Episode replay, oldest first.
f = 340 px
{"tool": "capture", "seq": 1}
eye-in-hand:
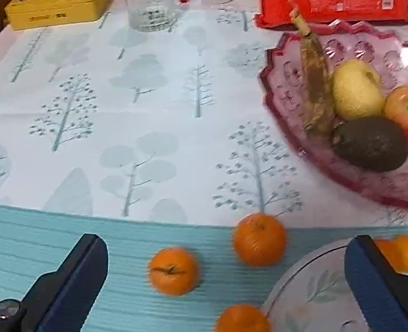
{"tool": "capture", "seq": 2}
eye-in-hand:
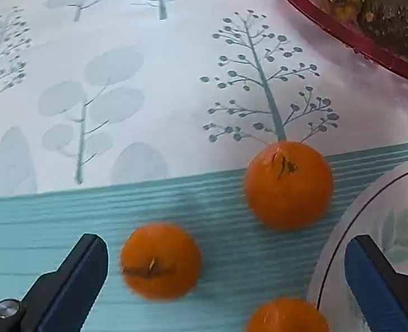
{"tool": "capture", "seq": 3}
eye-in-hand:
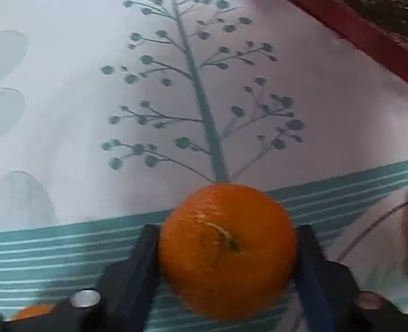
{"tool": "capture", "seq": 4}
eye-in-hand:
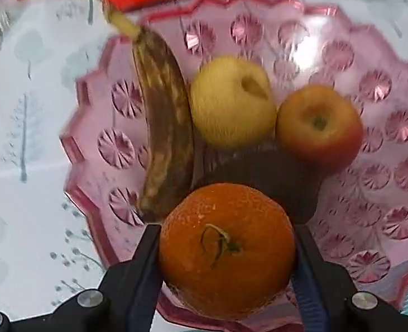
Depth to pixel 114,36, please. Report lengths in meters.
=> 0.239 m.
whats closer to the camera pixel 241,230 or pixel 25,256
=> Pixel 241,230.
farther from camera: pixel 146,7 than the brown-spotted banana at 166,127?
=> Yes.
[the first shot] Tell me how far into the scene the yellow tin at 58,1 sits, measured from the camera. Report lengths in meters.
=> 0.498 m.
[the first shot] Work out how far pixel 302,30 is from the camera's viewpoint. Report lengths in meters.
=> 0.337 m.
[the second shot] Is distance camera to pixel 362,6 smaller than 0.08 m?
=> No.
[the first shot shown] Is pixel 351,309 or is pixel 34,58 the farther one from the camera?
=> Pixel 34,58.
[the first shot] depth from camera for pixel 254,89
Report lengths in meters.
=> 0.414 m.
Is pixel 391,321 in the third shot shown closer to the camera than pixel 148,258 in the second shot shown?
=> Yes.
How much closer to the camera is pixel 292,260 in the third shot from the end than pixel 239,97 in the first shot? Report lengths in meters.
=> 0.230 m.
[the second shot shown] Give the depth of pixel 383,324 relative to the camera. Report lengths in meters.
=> 0.080 m.
